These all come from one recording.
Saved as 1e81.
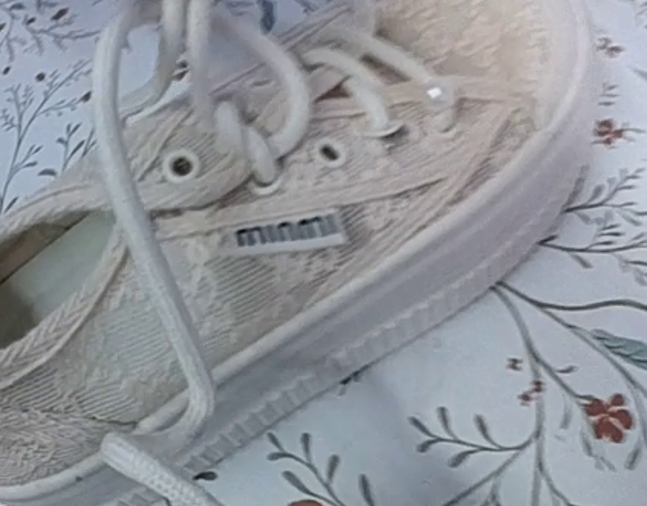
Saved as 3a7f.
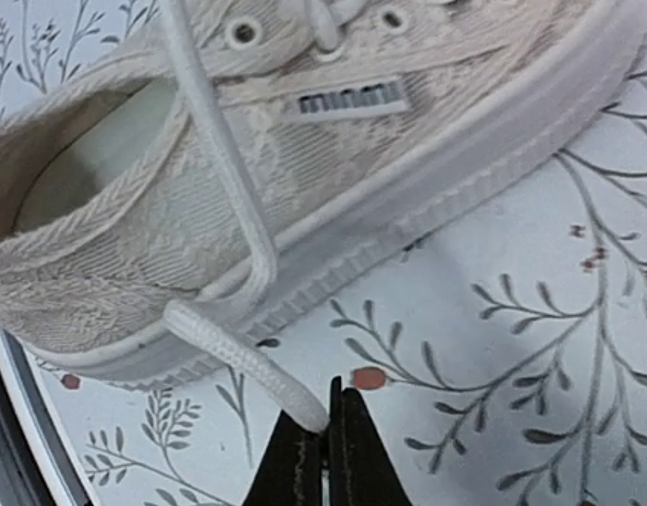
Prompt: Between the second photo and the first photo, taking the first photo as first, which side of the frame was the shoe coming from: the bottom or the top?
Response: the bottom

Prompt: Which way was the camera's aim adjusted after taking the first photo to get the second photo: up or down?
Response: down

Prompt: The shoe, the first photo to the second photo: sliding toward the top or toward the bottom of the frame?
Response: toward the top

